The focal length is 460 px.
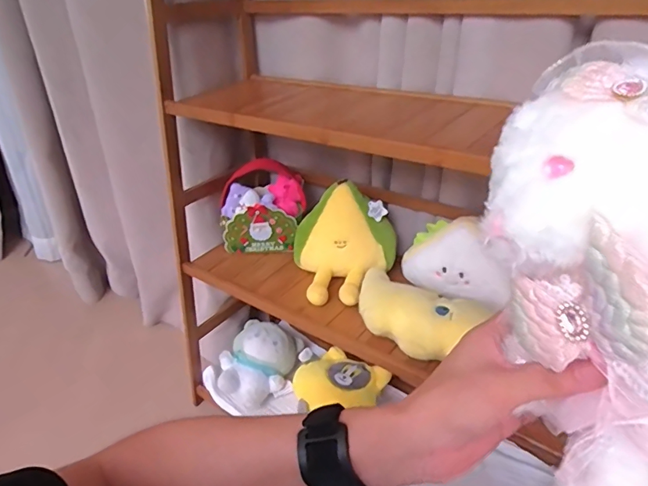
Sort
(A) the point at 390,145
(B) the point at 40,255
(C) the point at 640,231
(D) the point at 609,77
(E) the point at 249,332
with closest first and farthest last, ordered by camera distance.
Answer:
1. (C) the point at 640,231
2. (D) the point at 609,77
3. (A) the point at 390,145
4. (E) the point at 249,332
5. (B) the point at 40,255

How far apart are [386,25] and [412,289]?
1.478 ft

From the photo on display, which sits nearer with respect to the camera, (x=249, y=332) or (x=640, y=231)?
(x=640, y=231)

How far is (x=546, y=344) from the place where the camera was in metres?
0.26

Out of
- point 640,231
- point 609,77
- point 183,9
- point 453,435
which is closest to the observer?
point 640,231

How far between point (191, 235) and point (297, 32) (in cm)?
47.7

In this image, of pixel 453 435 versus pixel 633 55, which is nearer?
pixel 633 55

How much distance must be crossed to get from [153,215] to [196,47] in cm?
62.2

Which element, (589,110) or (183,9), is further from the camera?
(183,9)

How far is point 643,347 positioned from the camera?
0.22m

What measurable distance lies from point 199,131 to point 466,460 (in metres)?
0.79

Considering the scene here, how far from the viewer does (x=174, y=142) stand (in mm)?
877

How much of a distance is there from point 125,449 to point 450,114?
59.9 centimetres

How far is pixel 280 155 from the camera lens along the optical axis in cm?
107.6

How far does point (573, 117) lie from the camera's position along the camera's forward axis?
246 millimetres

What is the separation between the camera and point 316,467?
306mm

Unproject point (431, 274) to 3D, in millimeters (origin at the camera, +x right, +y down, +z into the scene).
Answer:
(187, 55, 826)

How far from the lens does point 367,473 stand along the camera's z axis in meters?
0.30

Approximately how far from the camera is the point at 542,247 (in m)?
0.25

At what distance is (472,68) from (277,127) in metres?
0.32

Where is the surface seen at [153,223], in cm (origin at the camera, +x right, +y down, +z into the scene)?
(-51.0, -5.8, 135.5)

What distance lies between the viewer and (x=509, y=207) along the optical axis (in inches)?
10.06

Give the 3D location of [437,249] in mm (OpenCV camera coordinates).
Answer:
(197, 12, 823)
